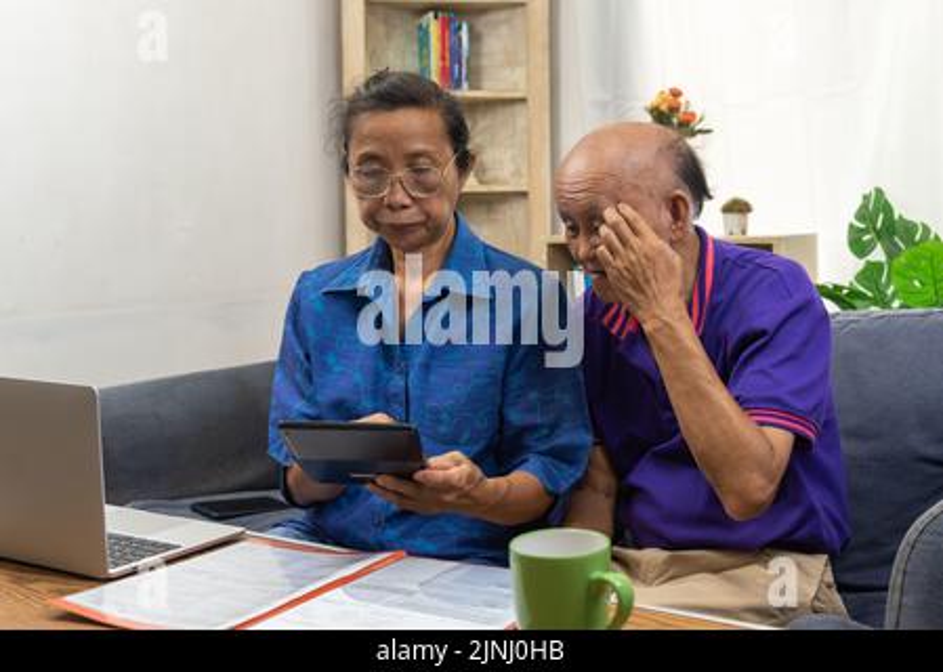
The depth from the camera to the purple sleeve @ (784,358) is 2038 mm.
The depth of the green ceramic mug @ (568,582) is 1495 mm.
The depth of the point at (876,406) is 2316 mm.
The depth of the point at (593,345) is 2215 mm.
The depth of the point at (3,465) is 1888 mm.
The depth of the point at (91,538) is 1842 mm.
